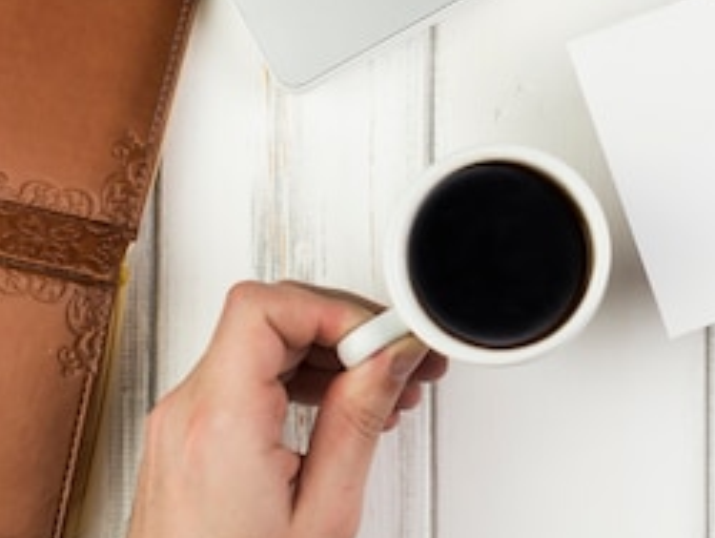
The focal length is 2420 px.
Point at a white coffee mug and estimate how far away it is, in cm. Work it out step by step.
Position in the image: (490, 258)
Edges: (338, 353), (593, 196)
Size in pixels = sqrt((593 - 338)^2 + (353 - 196)^2) = 299 px
True size ≈ 9.1 cm
Depth = focal length * true size / size in pixels = 2420 * 9.1 / 299 = 73.7 cm
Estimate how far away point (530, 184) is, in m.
0.745
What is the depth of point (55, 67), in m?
0.818
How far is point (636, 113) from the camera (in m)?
0.809
